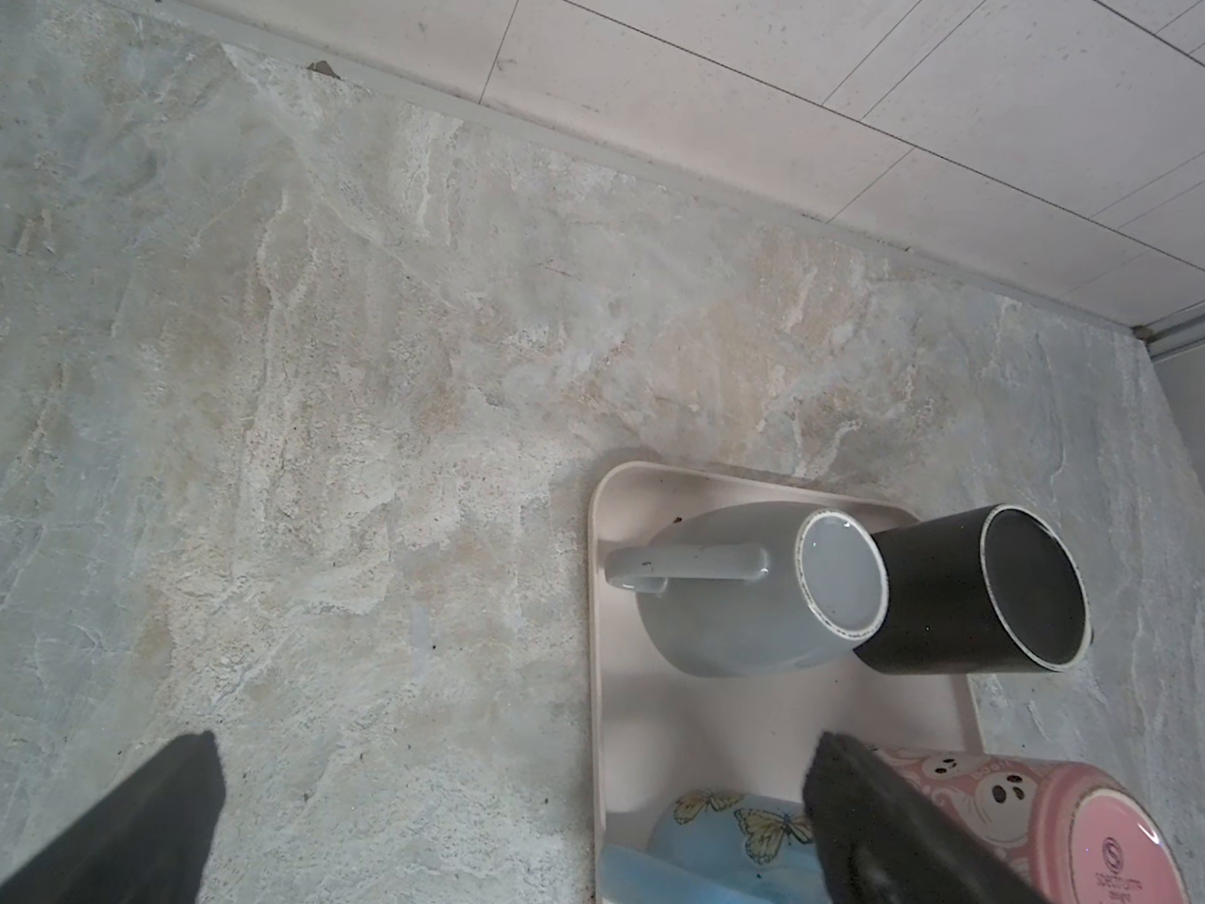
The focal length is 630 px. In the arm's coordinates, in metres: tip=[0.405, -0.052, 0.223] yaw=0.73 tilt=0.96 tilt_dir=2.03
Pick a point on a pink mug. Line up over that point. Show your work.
Pink mug: at (1056, 819)
Spot straight below the gripper: (328, 740)
Error right in the picture ≈ 0.251 m
Error up in the picture ≈ -0.026 m
Picture right, in the arm's axes = (cos(yaw), sin(yaw)) = (cos(0.73), sin(0.73)) = (0.745, 0.667)
Picture up, in the arm's axes = (-sin(yaw), cos(yaw)) = (-0.667, 0.745)
Move = error right × picture right + error up × picture up = 0.251 × (0.745, 0.667) + (-0.026) × (-0.667, 0.745) = (0.204, 0.148) m
Target = tip + move = (0.405, -0.052) + (0.204, 0.148) = (0.609, 0.096) m
Distance to move = √(0.204² + 0.148²) = 0.252 m
Lined up before the move (within 0.02 m)? 0.252 ≥ 0.02, so no
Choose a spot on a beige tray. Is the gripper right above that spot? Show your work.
Beige tray: at (680, 733)
Spot straight below the gripper: (328, 740)
Error right in the picture ≈ 0.180 m
Error up in the picture ≈ 0.000 m
Picture right, in the arm's axes = (cos(yaw), sin(yaw)) = (cos(0.73), sin(0.73)) = (0.745, 0.667)
Picture up, in the arm's axes = (-sin(yaw), cos(yaw)) = (-0.667, 0.745)
Move = error right × picture right + error up × picture up = 0.180 × (0.745, 0.667) + 0.000 × (-0.667, 0.745) = (0.134, 0.120) m
Target = tip + move = (0.405, -0.052) + (0.134, 0.120) = (0.539, 0.068) m
Distance to move = √(0.134² + 0.120²) = 0.180 m
Lined up (within 0.02 m)? 0.180 ≥ 0.02, so no
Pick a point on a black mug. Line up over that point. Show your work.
Black mug: at (987, 588)
Spot straight below the gripper: (328, 740)
Error right in the picture ≈ 0.305 m
Error up in the picture ≈ 0.061 m
Picture right, in the arm's axes = (cos(yaw), sin(yaw)) = (cos(0.73), sin(0.73)) = (0.745, 0.667)
Picture up, in the arm's axes = (-sin(yaw), cos(yaw)) = (-0.667, 0.745)
Move = error right × picture right + error up × picture up = 0.305 × (0.745, 0.667) + 0.061 × (-0.667, 0.745) = (0.187, 0.249) m
Target = tip + move = (0.405, -0.052) + (0.187, 0.249) = (0.592, 0.197) m
Distance to move = √(0.187² + 0.249²) = 0.311 m
Lined up before the move (within 0.02 m)? 0.311 ≥ 0.02, so no
